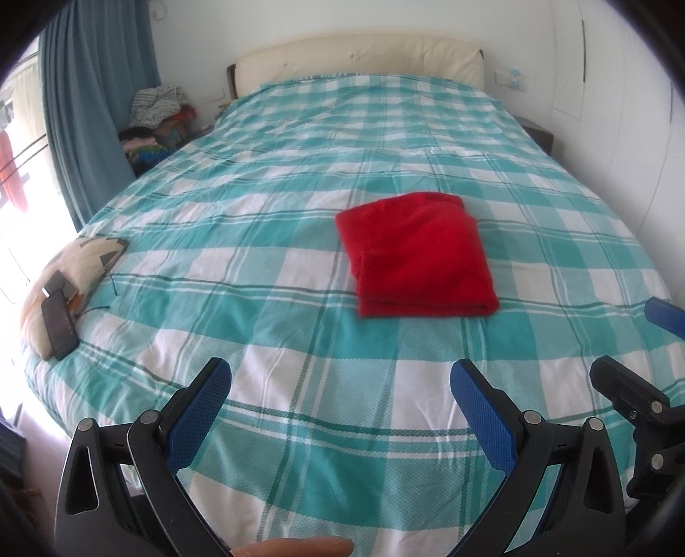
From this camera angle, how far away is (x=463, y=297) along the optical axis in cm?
28.8

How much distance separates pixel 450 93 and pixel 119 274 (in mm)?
1656

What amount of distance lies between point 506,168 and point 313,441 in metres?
0.742

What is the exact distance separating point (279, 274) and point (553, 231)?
0.503 metres

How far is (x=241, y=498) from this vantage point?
16.8cm

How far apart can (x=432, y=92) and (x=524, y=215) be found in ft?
3.781

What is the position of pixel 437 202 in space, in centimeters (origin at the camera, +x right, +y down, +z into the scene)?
(16.6, -13.9, 41.2)

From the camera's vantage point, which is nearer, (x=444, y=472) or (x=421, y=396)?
(x=444, y=472)

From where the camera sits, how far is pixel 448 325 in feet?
0.960

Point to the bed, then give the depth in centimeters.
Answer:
(266,205), 50.5 centimeters

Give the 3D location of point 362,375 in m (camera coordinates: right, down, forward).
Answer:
(0.024, 0.096, 0.268)

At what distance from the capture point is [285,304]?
34.2cm

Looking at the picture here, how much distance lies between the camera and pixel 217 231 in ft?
1.553

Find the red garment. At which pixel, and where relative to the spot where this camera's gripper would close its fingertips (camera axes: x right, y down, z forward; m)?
(417, 253), offset (0.105, -0.076, 0.213)

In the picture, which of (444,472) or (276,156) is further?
(276,156)

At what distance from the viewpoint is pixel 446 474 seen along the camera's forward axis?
17.8 centimetres

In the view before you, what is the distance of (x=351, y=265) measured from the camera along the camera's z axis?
1.171 feet

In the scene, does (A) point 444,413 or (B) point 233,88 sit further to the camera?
(B) point 233,88

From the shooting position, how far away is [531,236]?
37.4 centimetres
